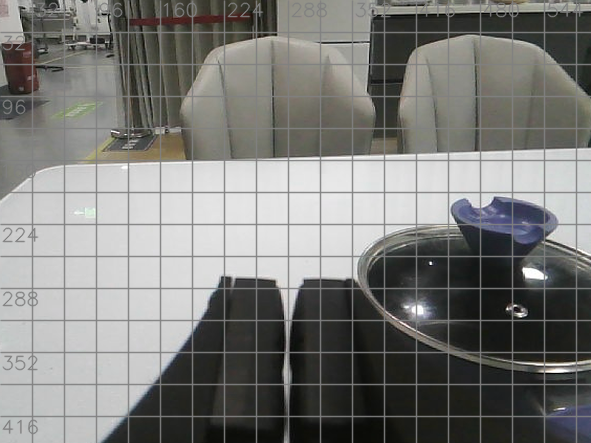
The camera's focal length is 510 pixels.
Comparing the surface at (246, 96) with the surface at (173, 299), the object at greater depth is the surface at (246, 96).
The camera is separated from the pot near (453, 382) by 76 millimetres.
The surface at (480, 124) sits 1293 millimetres from the camera.
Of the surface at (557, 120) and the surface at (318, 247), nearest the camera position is the surface at (318, 247).
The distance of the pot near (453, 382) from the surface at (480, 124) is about 1322 millimetres.
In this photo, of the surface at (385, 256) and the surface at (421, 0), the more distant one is the surface at (421, 0).
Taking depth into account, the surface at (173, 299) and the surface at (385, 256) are 210 millimetres apart.
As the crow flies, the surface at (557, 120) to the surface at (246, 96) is 741 millimetres.
